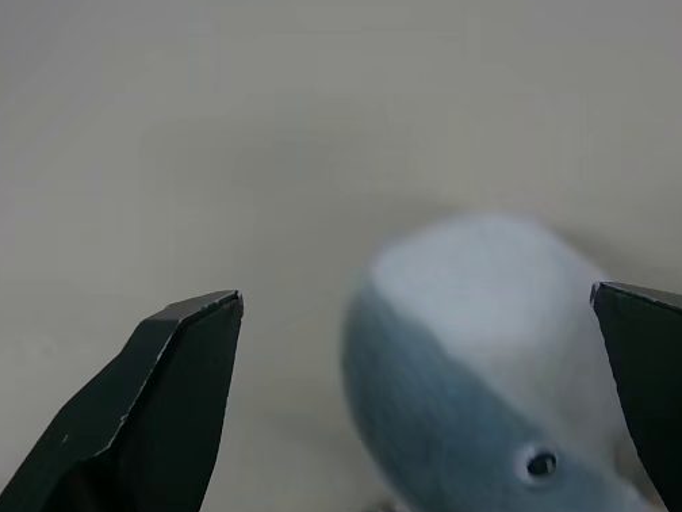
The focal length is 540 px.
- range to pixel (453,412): 112 millimeters
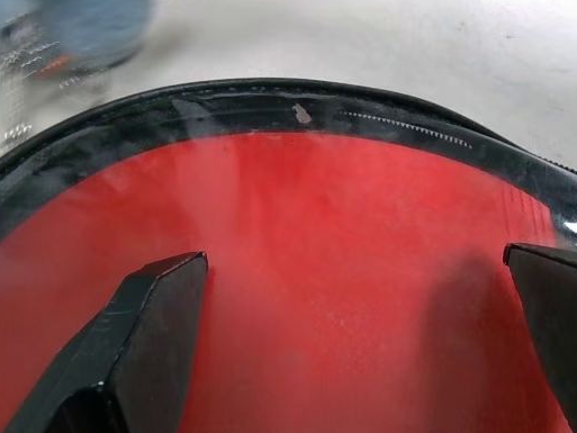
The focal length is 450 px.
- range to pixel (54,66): 147 millimeters
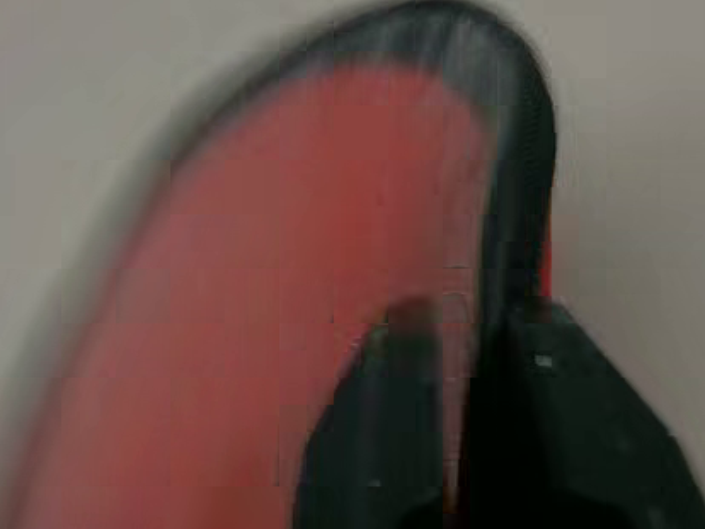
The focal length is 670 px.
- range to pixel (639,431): 66 millimeters
